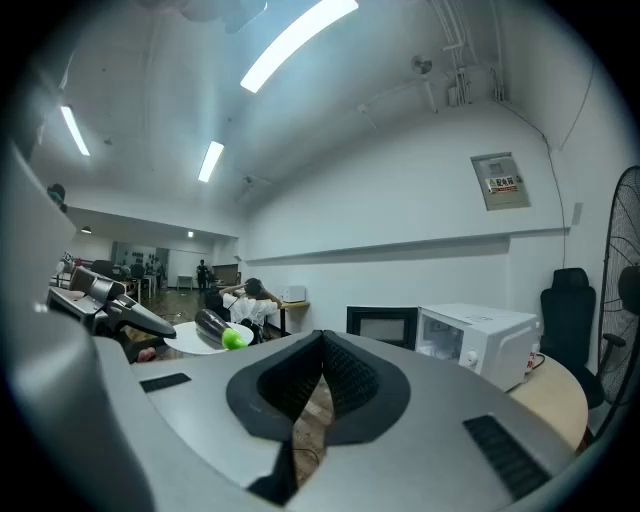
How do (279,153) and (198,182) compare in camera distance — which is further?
(198,182)

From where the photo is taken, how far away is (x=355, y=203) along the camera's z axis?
1773 millimetres

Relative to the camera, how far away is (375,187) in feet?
5.277

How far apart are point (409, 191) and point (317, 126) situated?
1.574m

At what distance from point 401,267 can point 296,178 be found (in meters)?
2.430

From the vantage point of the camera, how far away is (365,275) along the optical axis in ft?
5.744

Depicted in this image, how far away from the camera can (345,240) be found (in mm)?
1827

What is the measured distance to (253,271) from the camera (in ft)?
12.423

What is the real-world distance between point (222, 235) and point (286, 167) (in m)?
2.806

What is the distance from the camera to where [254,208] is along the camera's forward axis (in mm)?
3916

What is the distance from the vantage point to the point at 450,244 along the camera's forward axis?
1180 millimetres

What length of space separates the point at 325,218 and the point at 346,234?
449mm

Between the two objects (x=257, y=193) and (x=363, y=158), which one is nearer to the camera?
(x=363, y=158)

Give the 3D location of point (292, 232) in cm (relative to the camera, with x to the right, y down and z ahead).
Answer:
(-52.0, -43.0, 257.9)

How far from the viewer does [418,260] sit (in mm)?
1378

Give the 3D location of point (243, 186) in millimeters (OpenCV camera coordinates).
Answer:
(-1931, -1734, 3257)

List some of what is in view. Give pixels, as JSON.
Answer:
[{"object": "eggplant", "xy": [213, 327]}, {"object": "microwave", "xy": [481, 340]}]

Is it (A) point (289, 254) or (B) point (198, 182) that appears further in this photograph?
(B) point (198, 182)
